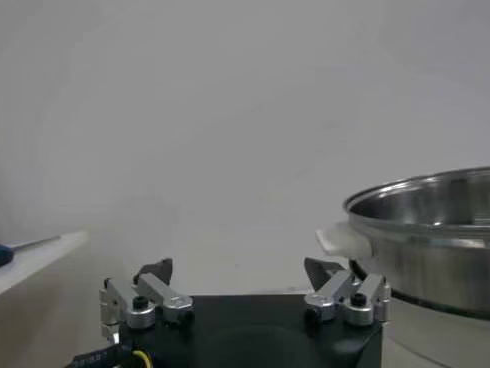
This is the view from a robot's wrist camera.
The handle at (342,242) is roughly 55 millimeters across.
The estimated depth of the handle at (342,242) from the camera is 347 millimeters.
